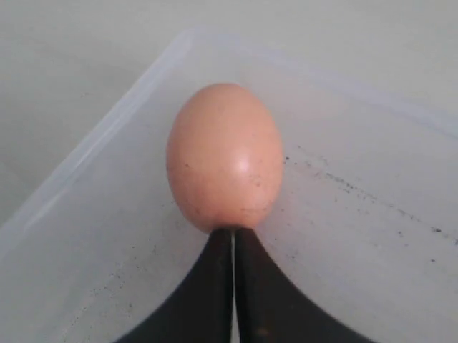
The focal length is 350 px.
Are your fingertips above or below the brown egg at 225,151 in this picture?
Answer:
below
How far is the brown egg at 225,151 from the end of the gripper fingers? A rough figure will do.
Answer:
4 centimeters
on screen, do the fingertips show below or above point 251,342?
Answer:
above
